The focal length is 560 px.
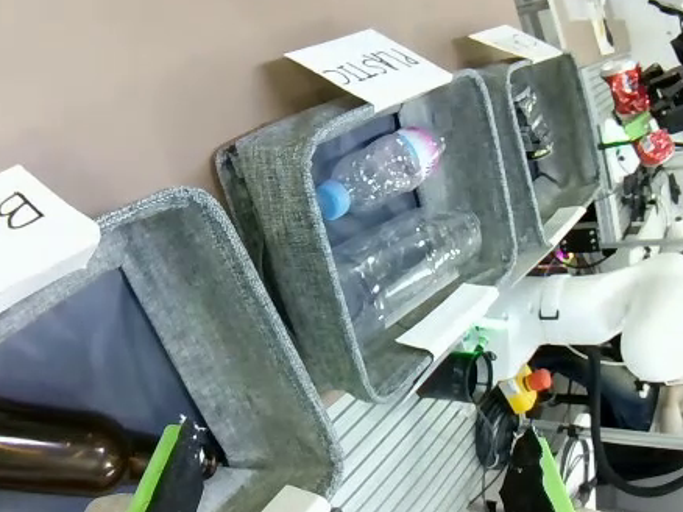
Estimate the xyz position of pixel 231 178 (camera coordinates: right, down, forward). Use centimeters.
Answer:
(-8.4, -6.1, 42.6)

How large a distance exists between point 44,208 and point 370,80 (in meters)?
0.279

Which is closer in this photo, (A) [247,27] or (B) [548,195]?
(A) [247,27]

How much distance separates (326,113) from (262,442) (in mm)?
255

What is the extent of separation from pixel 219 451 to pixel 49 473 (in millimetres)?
150

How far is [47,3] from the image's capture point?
32.3 centimetres

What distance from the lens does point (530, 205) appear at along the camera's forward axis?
63.0 cm

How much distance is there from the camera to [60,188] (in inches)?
12.85

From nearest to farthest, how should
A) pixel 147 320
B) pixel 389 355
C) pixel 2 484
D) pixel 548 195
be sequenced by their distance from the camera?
pixel 2 484 < pixel 147 320 < pixel 389 355 < pixel 548 195

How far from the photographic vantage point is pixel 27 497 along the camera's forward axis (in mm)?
297

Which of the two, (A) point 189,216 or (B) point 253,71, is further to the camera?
(B) point 253,71

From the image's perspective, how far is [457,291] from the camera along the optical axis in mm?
594

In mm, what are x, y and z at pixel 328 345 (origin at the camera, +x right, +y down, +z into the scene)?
(-10, 68, 423)

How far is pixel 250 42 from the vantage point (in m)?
0.461

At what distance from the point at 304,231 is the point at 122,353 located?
151 millimetres

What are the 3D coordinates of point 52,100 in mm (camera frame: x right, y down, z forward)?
(-186, -106, 326)

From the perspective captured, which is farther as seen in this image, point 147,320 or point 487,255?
point 487,255

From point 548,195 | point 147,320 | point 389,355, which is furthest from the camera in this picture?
point 548,195

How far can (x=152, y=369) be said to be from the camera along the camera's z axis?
1.231 ft

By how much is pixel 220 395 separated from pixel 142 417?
0.059 m

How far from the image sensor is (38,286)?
248 millimetres

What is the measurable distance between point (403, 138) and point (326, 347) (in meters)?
0.236

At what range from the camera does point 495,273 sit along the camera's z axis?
0.623m
